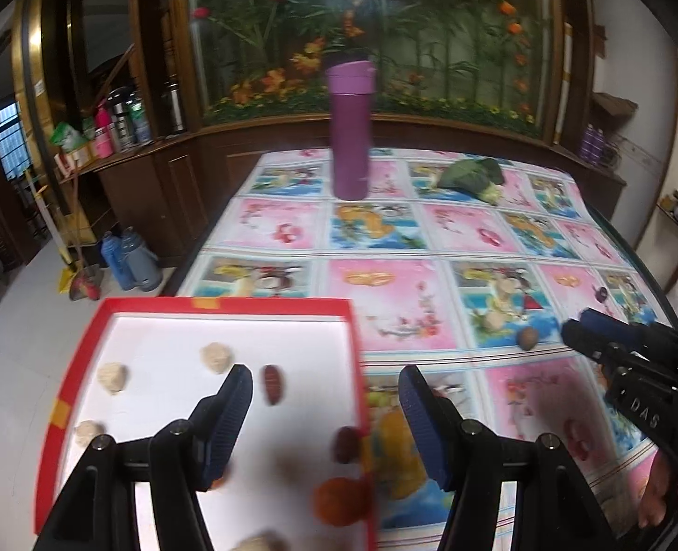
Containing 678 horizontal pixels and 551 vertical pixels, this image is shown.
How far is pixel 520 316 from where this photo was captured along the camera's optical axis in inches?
10.69

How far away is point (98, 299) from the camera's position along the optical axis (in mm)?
1346

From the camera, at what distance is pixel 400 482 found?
160 mm

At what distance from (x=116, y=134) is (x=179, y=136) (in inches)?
17.72

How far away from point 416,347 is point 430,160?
447 mm

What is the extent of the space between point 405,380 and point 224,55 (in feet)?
4.941

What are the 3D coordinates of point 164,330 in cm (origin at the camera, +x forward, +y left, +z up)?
(24.0, 17.0, -5.2)

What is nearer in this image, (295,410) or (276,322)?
(295,410)

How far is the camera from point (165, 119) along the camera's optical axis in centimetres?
114.7

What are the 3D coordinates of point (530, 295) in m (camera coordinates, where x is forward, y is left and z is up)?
(0.294, -0.233, -0.020)

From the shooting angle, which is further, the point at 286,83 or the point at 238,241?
the point at 286,83

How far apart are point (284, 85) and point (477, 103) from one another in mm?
920

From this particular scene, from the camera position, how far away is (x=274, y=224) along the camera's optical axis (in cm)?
40.1

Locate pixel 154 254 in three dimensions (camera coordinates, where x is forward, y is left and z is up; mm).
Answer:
(1371, 1023, 132)

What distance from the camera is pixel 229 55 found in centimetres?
99.1

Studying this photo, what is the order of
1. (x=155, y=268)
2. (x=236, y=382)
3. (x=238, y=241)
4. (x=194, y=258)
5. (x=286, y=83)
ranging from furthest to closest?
1. (x=155, y=268)
2. (x=286, y=83)
3. (x=238, y=241)
4. (x=194, y=258)
5. (x=236, y=382)

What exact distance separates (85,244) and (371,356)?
2.164 m

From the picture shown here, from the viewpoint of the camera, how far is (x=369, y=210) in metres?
0.433

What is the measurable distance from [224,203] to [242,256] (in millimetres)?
161

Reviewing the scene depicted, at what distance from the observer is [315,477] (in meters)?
0.159

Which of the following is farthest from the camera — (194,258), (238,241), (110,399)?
(238,241)

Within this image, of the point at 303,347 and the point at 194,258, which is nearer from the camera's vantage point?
the point at 303,347

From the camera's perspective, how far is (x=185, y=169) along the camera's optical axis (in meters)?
1.228
